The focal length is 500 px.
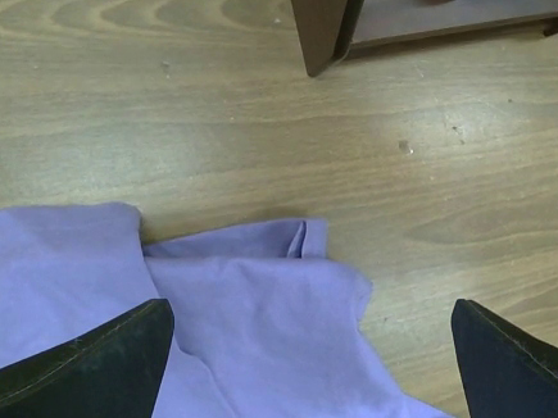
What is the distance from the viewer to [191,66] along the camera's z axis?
0.294m

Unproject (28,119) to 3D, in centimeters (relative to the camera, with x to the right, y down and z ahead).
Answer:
(-12.8, -4.5, 27.6)

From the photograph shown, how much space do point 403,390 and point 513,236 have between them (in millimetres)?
134

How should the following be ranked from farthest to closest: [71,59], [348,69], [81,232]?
[348,69] > [71,59] > [81,232]

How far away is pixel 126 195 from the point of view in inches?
11.27

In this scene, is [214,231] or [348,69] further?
[348,69]

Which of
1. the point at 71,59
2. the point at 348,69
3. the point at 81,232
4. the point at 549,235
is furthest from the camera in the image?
the point at 549,235

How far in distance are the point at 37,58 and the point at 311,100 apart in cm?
14.7

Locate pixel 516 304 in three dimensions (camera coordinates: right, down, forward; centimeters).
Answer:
(17.1, 6.8, 34.2)

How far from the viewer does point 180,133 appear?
0.293 meters

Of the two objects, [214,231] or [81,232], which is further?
[214,231]

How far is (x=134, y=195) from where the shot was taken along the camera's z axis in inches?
11.31

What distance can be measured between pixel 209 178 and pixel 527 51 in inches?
9.36

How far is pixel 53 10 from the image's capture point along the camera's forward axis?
279mm

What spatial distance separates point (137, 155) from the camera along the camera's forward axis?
11.33 inches

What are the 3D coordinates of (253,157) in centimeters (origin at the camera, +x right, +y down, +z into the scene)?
(-1.4, -3.0, 30.1)

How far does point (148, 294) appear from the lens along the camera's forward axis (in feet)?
0.826

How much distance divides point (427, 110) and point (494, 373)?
0.247m

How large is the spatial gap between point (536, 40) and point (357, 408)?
0.280 meters

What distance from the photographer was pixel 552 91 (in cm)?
34.8

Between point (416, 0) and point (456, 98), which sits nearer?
point (416, 0)

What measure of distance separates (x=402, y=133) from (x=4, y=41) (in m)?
0.225

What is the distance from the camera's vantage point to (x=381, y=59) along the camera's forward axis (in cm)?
31.9
